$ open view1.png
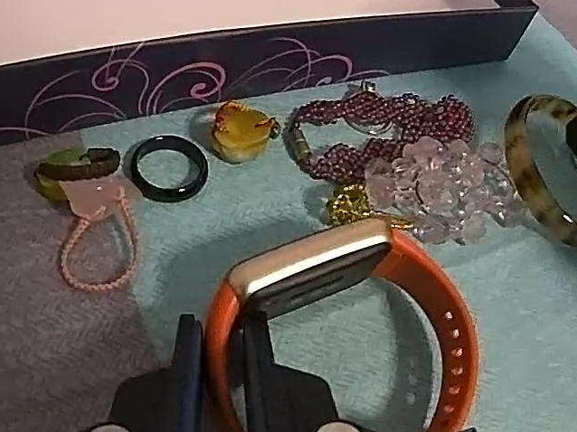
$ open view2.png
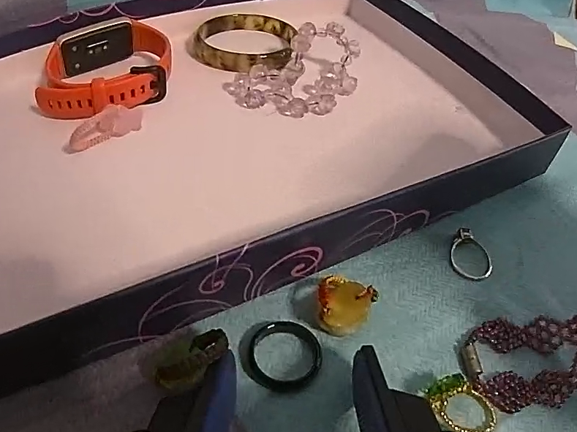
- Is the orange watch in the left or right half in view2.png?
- Left.
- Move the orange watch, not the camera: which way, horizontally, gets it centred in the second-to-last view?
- Left.
